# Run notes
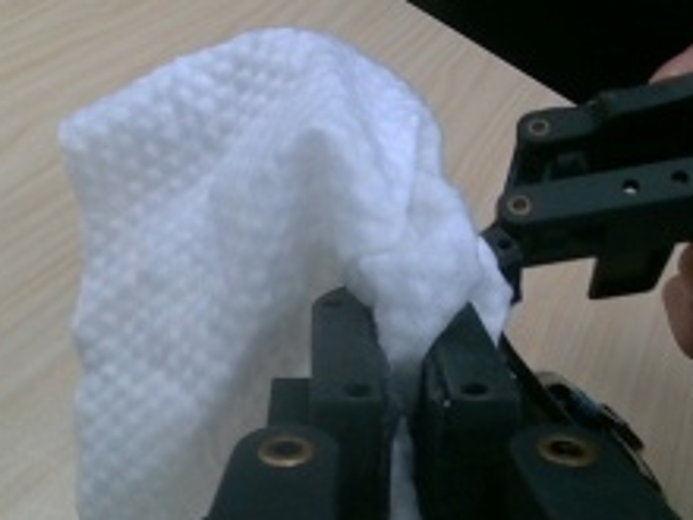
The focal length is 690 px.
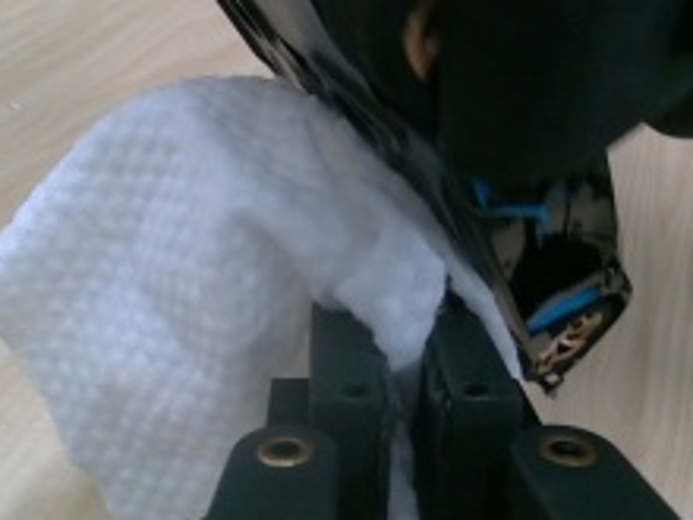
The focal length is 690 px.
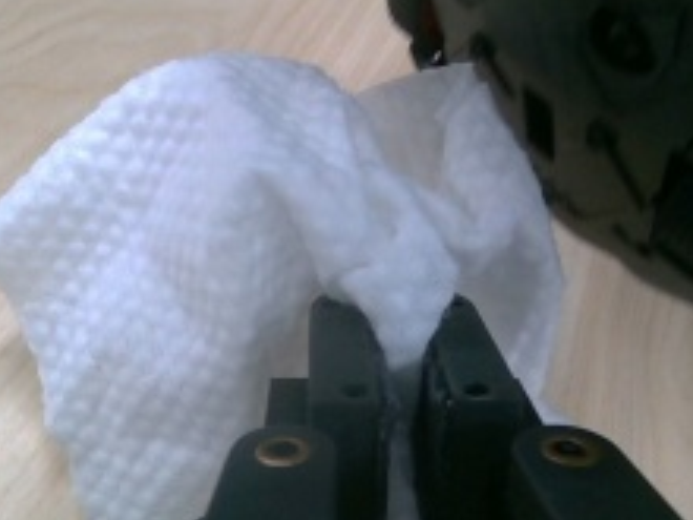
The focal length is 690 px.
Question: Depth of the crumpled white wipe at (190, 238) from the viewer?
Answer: The depth is 93 mm.

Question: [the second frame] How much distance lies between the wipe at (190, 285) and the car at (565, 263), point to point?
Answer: Roughly 58 mm in a straight line.

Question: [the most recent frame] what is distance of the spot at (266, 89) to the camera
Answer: 97 mm or so.

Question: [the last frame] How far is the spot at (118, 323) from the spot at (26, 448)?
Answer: About 29 mm apart.

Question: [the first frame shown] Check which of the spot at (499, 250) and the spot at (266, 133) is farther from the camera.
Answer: I think the spot at (499, 250).

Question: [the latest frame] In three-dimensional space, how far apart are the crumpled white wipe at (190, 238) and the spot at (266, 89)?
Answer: Somewhere around 24 mm.

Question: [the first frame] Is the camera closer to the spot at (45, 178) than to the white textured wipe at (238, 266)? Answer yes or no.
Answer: no

